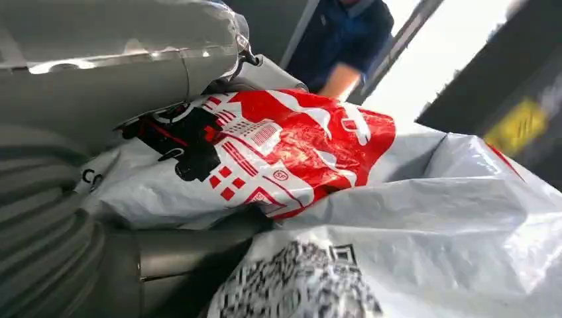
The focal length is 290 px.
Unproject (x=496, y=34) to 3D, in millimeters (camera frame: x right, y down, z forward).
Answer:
(187, -112, 248)

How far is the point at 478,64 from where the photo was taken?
258 millimetres

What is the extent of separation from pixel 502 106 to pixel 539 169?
6.6 centimetres

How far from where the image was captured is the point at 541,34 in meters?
0.235

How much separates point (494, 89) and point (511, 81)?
0.013 m

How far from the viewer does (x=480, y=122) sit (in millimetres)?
265

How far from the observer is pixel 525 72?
0.243 m

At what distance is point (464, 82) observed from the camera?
26.5 cm

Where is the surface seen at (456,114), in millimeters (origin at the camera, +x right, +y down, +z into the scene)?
(165, -44, 272)

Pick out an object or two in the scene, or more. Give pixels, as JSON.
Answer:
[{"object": "bag", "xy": [298, 152]}]

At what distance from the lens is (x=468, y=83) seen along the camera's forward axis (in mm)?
264

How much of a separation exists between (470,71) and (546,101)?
0.212 feet

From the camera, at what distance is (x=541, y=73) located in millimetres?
239

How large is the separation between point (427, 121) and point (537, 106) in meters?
0.087

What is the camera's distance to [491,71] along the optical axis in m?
0.254
